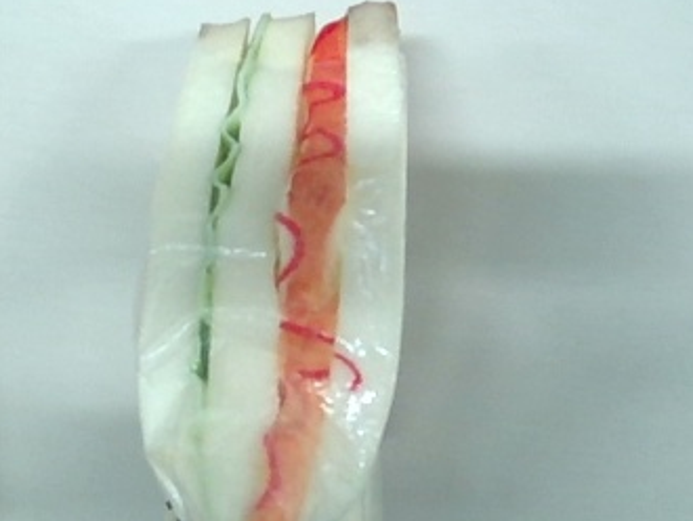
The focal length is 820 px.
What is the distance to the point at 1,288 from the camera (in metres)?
0.229

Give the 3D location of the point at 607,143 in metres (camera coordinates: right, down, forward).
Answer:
(0.070, -0.031, 0.221)

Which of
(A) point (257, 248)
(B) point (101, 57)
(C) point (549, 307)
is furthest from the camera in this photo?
(C) point (549, 307)

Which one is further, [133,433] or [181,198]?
[133,433]

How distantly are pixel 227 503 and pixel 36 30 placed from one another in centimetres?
14.3

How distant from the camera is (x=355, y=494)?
0.131 meters

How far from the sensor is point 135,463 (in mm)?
245

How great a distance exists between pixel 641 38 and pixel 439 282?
0.083 m

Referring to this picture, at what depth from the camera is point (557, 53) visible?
0.703 feet

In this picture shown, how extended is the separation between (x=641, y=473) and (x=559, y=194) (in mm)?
93

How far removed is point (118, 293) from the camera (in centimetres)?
23.0

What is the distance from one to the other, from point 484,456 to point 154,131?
136 millimetres

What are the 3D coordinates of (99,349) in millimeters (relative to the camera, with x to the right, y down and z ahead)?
(-72, 26, 235)

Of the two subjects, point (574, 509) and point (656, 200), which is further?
point (574, 509)

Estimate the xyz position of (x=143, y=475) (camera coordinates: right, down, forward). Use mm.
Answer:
(-62, 66, 246)

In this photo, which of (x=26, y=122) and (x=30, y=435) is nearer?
(x=26, y=122)

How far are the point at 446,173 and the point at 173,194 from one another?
95 millimetres

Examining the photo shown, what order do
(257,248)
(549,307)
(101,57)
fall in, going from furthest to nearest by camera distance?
(549,307)
(101,57)
(257,248)

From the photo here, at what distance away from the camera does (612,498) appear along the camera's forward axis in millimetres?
252

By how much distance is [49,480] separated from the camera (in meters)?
0.246

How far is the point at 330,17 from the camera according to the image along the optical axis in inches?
8.30

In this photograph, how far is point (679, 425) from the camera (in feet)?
0.806
